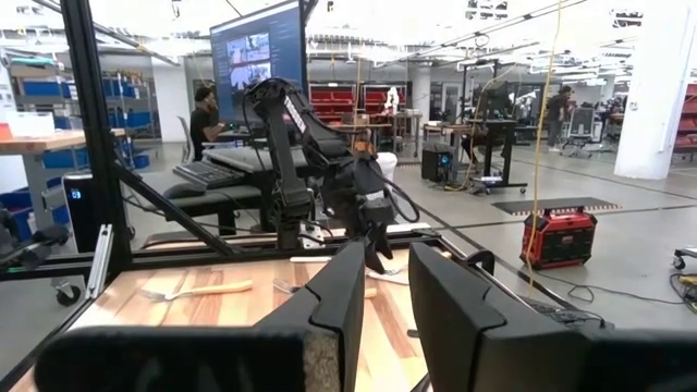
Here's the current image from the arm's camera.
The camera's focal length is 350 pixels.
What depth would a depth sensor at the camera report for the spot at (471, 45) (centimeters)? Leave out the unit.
545
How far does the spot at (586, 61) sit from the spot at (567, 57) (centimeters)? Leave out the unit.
31
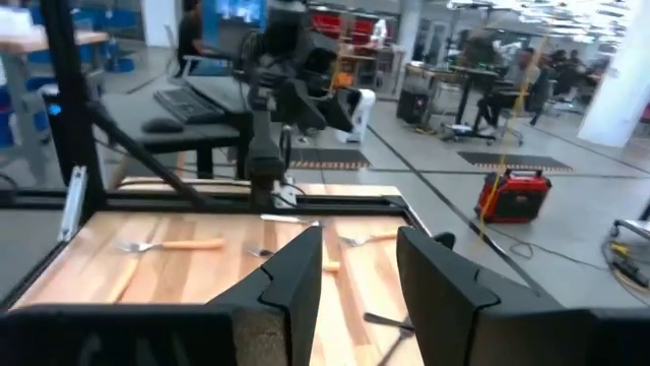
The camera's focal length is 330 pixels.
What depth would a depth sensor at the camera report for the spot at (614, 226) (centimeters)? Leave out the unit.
266
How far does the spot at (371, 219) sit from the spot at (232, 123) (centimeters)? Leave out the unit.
63
